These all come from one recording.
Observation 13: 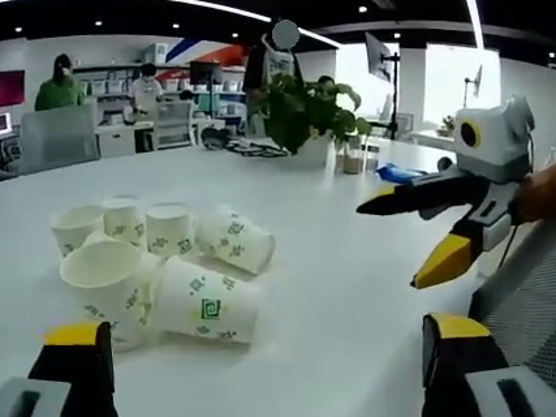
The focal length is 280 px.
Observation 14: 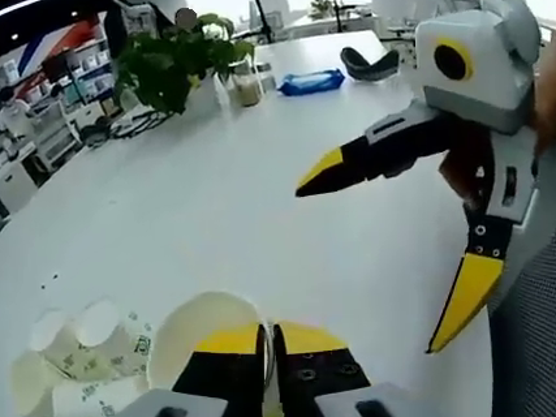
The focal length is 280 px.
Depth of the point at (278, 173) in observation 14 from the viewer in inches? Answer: 16.8
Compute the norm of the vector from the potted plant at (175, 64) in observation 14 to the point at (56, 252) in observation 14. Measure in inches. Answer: 19.4
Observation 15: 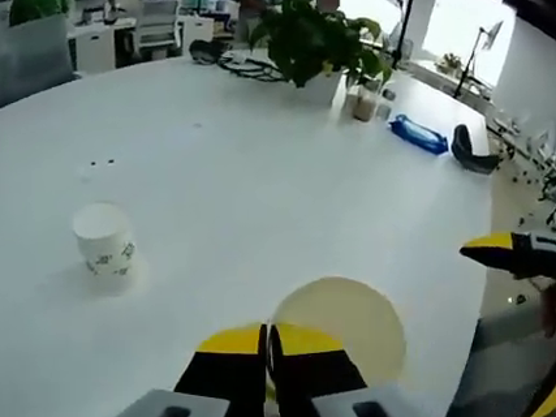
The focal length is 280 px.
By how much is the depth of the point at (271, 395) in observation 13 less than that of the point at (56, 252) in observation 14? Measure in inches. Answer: 8.9
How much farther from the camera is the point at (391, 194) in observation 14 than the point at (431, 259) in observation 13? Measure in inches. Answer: 6.7
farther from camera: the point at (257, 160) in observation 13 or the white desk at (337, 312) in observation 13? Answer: point at (257, 160) in observation 13
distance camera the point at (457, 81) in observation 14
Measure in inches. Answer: 4.9
